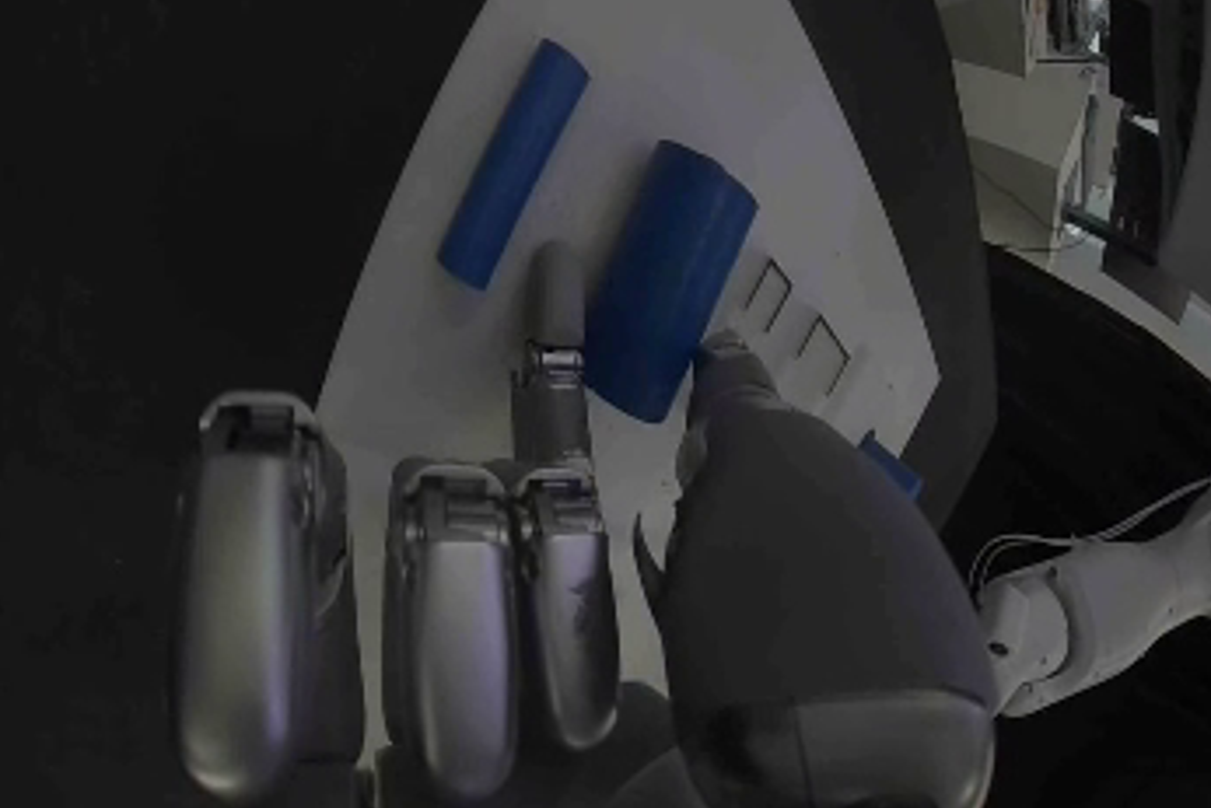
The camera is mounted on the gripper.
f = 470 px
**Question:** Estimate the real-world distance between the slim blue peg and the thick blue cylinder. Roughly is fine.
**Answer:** 46 mm.

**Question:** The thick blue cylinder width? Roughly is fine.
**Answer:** 32 mm.

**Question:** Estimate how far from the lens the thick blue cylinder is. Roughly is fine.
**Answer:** 122 mm.

